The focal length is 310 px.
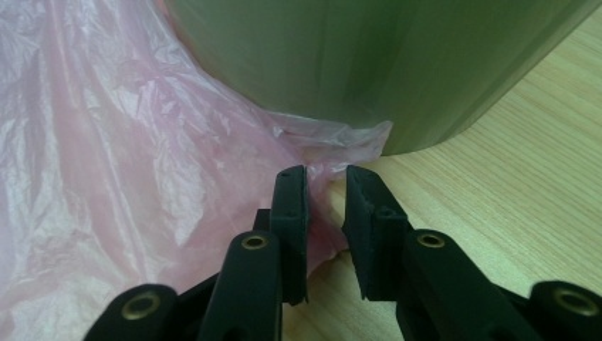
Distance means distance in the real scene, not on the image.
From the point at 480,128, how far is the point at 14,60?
0.203m

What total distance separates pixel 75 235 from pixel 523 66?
156mm

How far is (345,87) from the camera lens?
0.302 feet

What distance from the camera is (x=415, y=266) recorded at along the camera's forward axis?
6.2 cm

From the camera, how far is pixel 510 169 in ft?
0.412

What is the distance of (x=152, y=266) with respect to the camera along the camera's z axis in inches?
3.44

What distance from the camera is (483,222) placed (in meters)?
0.114

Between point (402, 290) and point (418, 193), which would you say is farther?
point (418, 193)

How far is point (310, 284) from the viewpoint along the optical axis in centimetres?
10.1

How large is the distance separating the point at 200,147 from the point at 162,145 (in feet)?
0.043

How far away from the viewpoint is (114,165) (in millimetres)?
101

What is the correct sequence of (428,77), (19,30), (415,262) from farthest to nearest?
(19,30) → (428,77) → (415,262)

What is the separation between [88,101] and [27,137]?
2.3 centimetres

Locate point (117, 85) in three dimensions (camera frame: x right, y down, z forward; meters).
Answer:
(-0.073, -0.034, 0.122)

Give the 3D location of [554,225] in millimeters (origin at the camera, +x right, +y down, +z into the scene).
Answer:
(96, 20, 115)

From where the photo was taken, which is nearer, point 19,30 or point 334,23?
point 334,23

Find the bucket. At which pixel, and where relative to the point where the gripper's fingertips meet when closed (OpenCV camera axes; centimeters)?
(369, 64), offset (1.0, -3.6, -3.1)

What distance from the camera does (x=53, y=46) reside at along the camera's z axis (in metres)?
0.135
